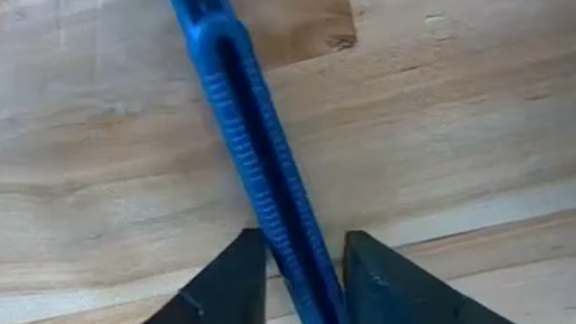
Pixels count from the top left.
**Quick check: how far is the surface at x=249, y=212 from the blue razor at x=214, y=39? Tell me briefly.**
Around 4.1 cm, point to point.

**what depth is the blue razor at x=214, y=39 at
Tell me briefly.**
Its depth is about 8.8 cm.

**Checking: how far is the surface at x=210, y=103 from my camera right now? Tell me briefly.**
Roughly 9.4 cm from the viewpoint.

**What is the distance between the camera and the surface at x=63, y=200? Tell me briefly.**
Roughly 11.1 cm.

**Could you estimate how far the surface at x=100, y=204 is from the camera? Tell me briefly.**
Roughly 11.2 cm.

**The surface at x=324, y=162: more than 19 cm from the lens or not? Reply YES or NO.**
NO.

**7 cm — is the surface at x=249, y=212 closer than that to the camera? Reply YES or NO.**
NO.

